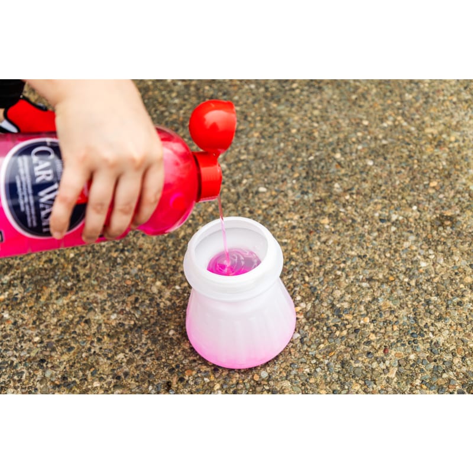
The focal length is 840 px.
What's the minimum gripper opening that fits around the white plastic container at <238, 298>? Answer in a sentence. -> It's about 83 mm across.
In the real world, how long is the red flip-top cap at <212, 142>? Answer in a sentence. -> That's around 71 mm.
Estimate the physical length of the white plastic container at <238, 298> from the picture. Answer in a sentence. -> My estimate is 126 mm.
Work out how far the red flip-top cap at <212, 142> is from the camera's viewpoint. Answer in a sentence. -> It's 605 mm away.
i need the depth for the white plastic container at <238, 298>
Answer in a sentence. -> The depth is 668 mm.
